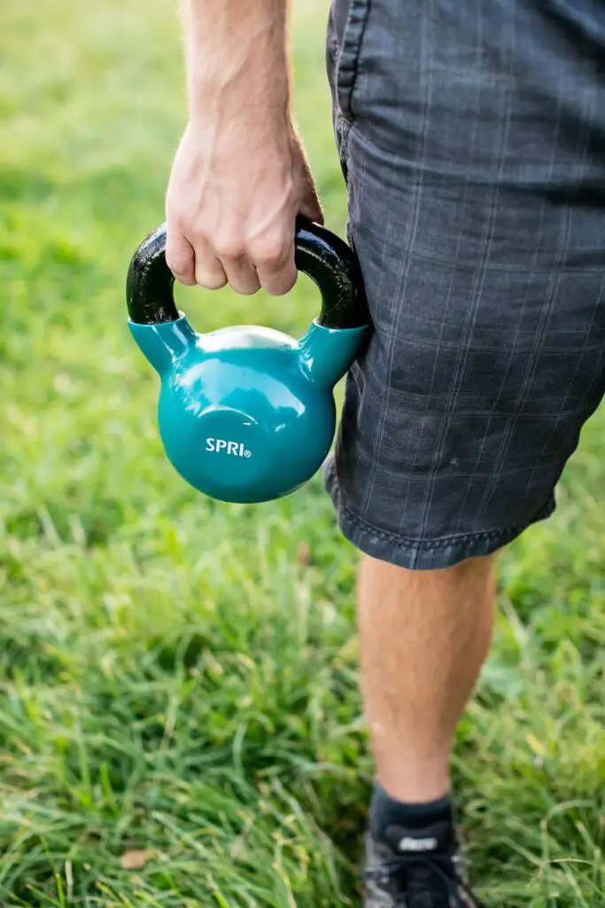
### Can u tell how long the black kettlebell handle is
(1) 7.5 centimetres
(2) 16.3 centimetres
(2) 16.3 centimetres

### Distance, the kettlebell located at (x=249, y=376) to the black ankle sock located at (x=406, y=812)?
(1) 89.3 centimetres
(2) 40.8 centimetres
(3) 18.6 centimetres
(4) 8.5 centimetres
(2) 40.8 centimetres

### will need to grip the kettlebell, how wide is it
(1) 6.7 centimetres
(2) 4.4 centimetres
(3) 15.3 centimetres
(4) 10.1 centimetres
(3) 15.3 centimetres

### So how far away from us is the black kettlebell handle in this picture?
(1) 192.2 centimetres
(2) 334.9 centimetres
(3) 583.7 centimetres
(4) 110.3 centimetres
(4) 110.3 centimetres

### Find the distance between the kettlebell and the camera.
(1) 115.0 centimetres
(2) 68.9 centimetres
(1) 115.0 centimetres

